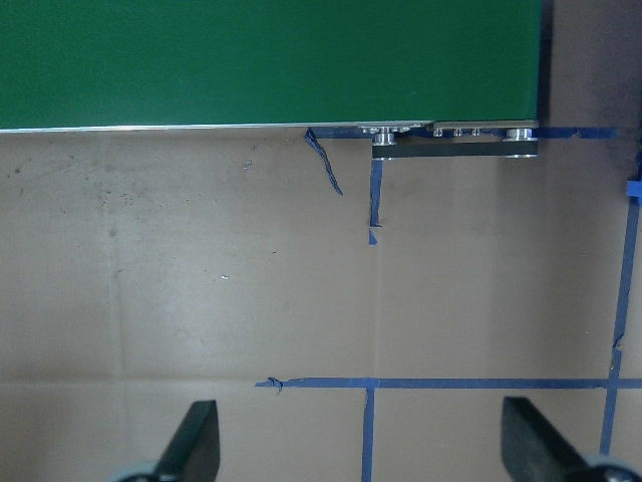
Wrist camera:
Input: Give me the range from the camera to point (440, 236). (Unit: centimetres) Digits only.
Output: 43.6
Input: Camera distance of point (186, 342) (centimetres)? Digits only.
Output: 45.6
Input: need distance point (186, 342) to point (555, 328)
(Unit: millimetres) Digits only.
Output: 358
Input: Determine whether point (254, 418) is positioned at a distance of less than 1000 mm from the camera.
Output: yes
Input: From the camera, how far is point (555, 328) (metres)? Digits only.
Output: 0.450
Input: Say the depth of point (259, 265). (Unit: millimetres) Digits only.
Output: 442
